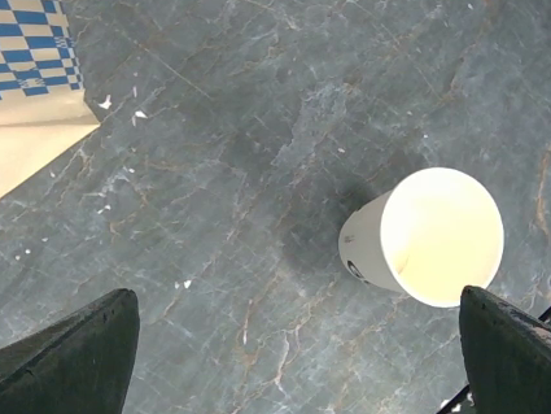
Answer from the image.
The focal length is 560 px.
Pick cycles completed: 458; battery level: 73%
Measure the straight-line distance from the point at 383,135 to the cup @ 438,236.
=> 10.8cm
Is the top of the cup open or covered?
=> Open, with no lid.
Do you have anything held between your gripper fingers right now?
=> No, your gripper fingers aren't holding anything.
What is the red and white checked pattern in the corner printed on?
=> Paper, but the checks are blue and white.
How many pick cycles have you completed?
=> You have completed 458 pick cycles.
